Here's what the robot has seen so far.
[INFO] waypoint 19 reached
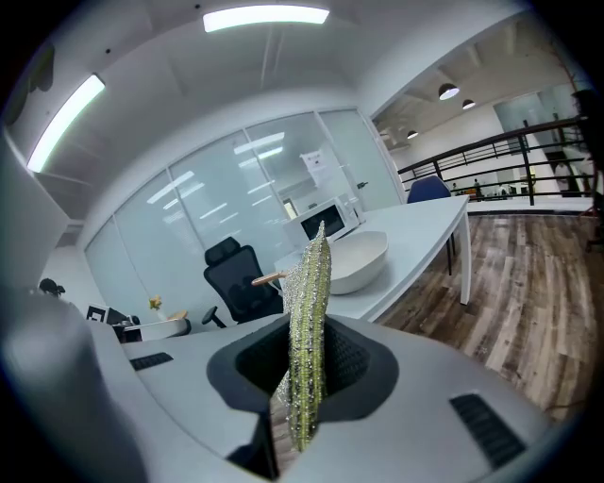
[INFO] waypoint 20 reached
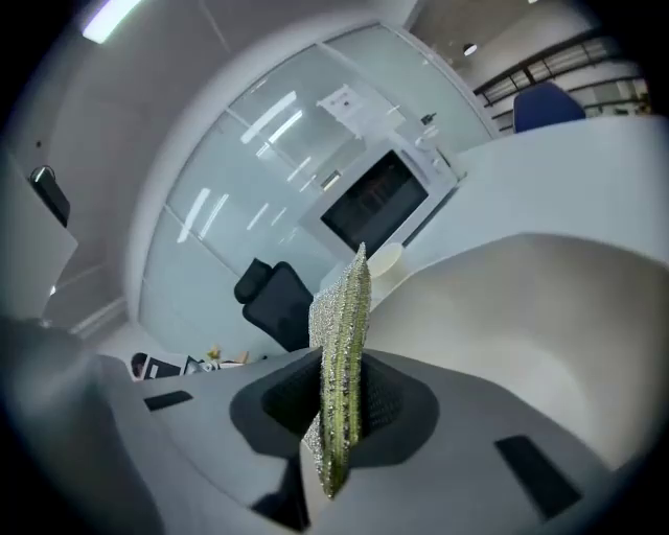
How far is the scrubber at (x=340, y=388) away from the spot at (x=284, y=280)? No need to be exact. Roughly 101 centimetres.
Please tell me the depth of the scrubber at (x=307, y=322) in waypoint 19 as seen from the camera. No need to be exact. Roughly 6 centimetres.
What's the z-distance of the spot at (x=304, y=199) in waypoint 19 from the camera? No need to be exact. Roughly 178 centimetres.
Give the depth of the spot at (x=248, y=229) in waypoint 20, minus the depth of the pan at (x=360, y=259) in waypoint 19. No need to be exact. 70 centimetres.
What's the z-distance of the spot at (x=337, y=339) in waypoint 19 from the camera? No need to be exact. Roughly 5 centimetres.
